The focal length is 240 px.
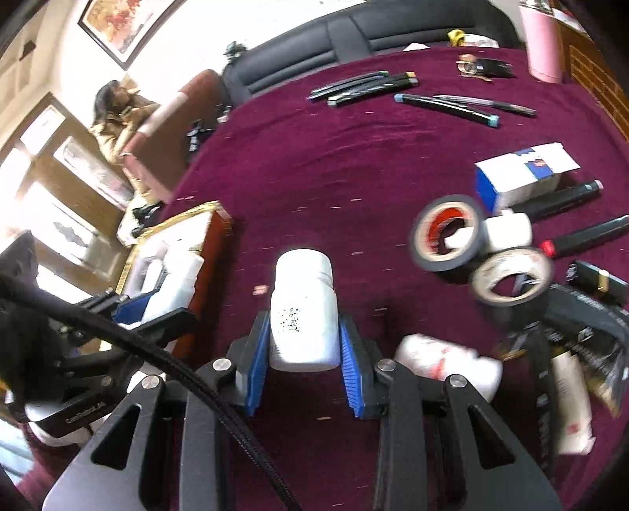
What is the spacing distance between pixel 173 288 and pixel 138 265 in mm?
324

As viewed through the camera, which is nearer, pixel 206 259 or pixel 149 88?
pixel 206 259

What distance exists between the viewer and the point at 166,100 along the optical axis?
1.125 metres

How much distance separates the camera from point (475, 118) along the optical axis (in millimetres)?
192

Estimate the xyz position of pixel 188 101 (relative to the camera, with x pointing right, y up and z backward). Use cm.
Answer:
(-73.6, 100.7, -118.7)

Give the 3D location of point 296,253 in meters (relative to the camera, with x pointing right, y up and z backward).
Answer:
(-0.003, 0.003, -0.126)

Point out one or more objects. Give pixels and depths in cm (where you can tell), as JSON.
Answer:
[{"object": "red-and-white pill bottle", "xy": [448, 360], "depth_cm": 10.2}, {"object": "blue-and-white carton", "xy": [519, 176]}, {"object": "white pill bottle", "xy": [304, 307], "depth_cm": 10.4}, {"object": "gold-rimmed box", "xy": [179, 235], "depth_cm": 34.9}]

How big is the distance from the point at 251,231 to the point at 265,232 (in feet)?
0.082

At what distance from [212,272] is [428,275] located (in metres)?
0.226

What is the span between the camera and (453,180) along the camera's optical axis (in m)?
0.185

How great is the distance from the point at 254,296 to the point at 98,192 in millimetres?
3305

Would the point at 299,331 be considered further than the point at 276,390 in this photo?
No

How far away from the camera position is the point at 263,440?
0.157 m

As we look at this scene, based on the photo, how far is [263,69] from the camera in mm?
1119

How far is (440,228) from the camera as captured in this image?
168mm

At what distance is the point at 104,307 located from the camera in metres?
0.137

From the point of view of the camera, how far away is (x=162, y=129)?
1.089 m

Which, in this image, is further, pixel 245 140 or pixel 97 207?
pixel 97 207
